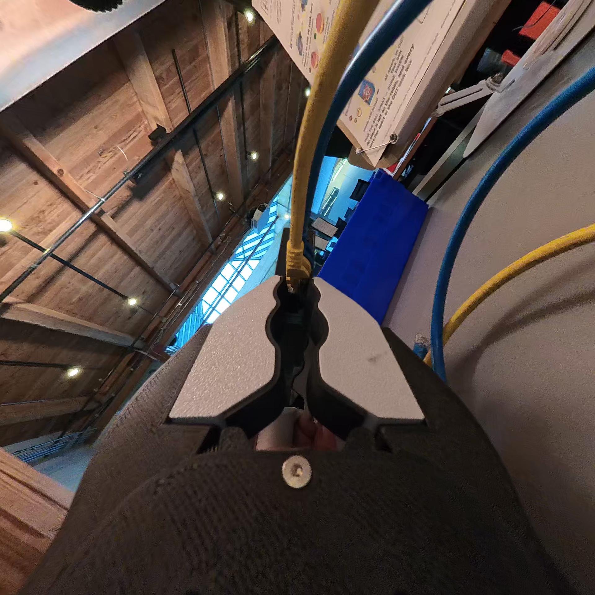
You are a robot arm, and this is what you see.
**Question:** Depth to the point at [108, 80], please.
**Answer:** 235.9 centimetres or so.

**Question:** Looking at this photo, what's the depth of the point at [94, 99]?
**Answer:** It's about 233.9 centimetres away.

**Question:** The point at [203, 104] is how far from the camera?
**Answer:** The camera is 303.2 centimetres from the point at [203, 104].

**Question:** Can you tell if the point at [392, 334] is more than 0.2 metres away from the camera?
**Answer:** No.

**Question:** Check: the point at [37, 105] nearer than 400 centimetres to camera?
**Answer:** Yes.

